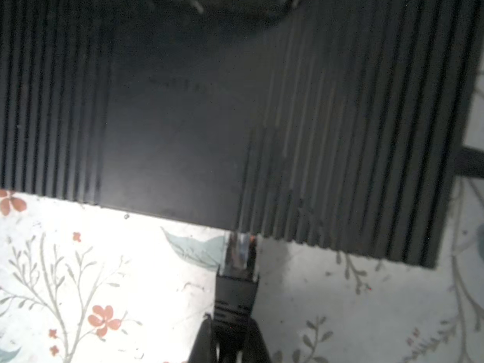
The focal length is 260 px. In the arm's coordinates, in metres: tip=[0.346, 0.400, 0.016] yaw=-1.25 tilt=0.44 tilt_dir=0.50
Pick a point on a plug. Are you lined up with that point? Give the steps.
Plug: at (235, 264)
Spot straight below the gripper: (228, 327)
Offset right in the image ≈ 0.003 m
Offset up in the image ≈ 0.028 m
Image right, in the arm's axes = (cos(yaw), sin(yaw)) = (cos(-1.25), sin(-1.25)) = (0.315, -0.949)
Image up, in the arm's axes = (-sin(yaw), cos(yaw)) = (0.949, 0.315)
Move = offset right × image right + offset up × image up = 0.003 × (0.315, -0.949) + 0.028 × (0.949, 0.315) = (0.028, 0.006) m
New position = tip + move = (0.346, 0.400) + (0.028, 0.006) = (0.374, 0.406) m
Length of the move = √(0.028² + 0.006²) = 0.029 m
Lined up (within 0.02 m)? 0.029 ≥ 0.02, so no
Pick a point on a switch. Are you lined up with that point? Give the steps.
Switch: at (178, 99)
Spot straight below the gripper: (228, 327)
Offset right in the image ≈ -0.012 m
Offset up in the image ≈ 0.072 m
Image right, in the arm's axes = (cos(yaw), sin(yaw)) = (cos(-1.25), sin(-1.25)) = (0.315, -0.949)
Image up, in the arm's axes = (-sin(yaw), cos(yaw)) = (0.949, 0.315)
Move = offset right × image right + offset up × image up = -0.012 × (0.315, -0.949) + 0.072 × (0.949, 0.315) = (0.065, 0.034) m
New position = tip + move = (0.346, 0.400) + (0.065, 0.034) = (0.411, 0.434) m
Length of the move = √(0.065² + 0.034²) = 0.073 m
Lined up (within 0.02 m)? 0.073 ≥ 0.02, so no
